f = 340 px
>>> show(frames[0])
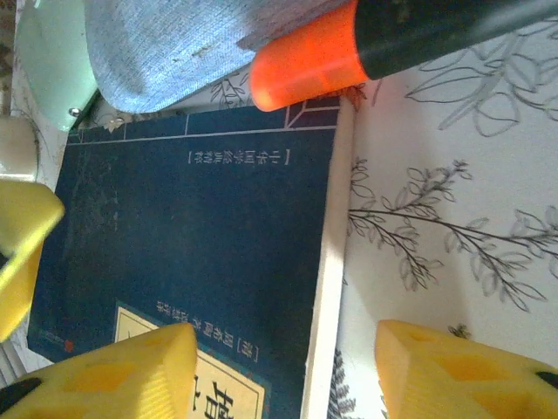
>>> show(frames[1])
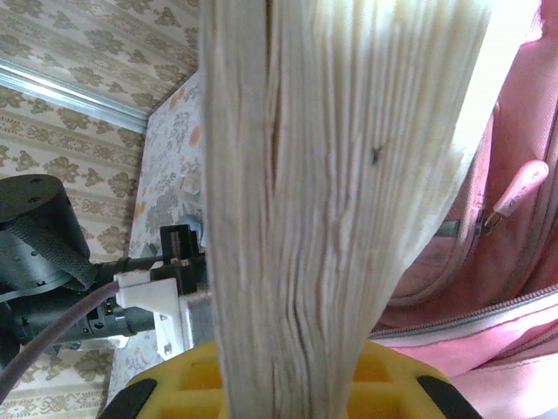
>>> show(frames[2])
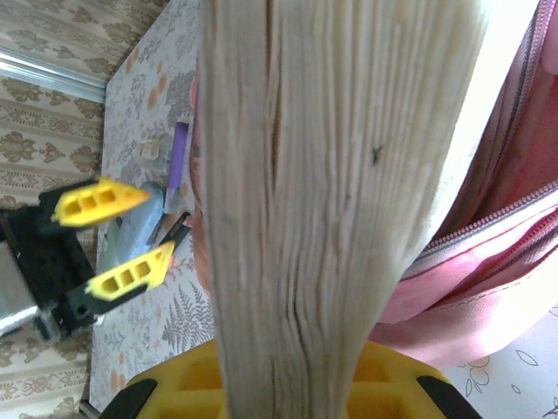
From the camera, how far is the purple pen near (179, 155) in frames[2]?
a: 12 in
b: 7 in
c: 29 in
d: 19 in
d
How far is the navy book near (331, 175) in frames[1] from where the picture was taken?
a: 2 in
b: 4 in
a
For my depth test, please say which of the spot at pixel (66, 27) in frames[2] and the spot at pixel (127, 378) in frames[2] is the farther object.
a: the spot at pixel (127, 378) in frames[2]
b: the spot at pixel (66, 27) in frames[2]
b
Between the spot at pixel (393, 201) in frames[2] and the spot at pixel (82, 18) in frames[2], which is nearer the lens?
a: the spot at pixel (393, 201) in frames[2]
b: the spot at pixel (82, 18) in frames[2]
a
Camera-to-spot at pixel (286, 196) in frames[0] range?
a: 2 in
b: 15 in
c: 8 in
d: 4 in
d
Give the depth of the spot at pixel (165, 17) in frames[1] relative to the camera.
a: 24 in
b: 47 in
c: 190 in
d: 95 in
a
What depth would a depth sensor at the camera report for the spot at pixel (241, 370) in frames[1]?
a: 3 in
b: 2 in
b
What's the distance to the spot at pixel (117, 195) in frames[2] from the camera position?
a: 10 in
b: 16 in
a
